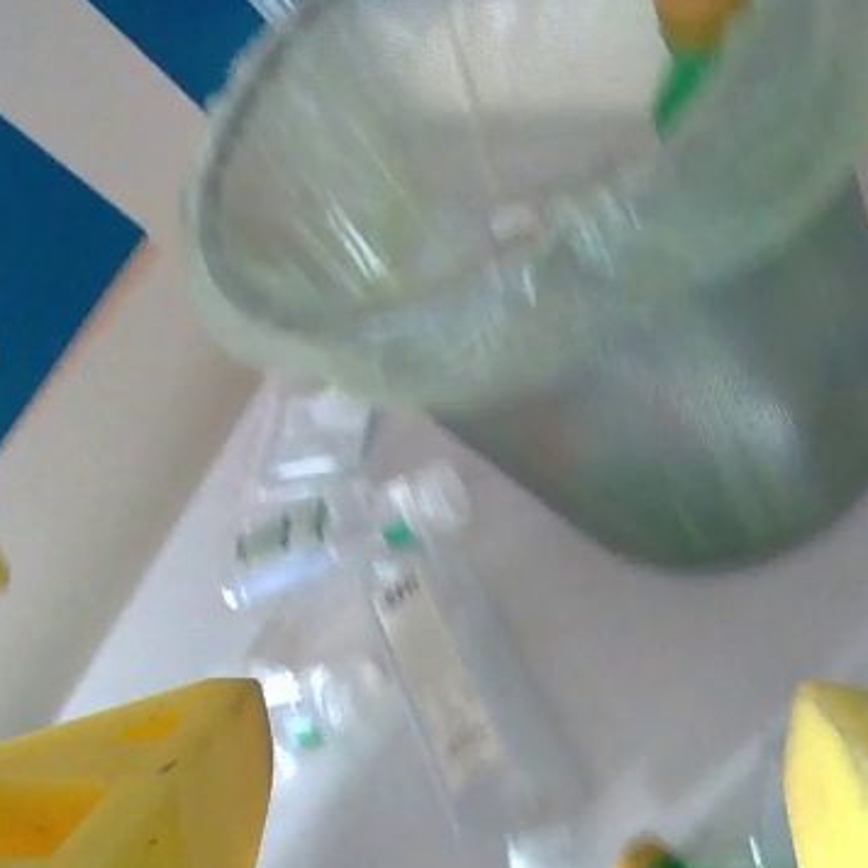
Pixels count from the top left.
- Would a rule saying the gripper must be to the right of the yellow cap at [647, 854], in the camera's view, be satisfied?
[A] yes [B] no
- B
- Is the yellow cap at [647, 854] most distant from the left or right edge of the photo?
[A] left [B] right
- A
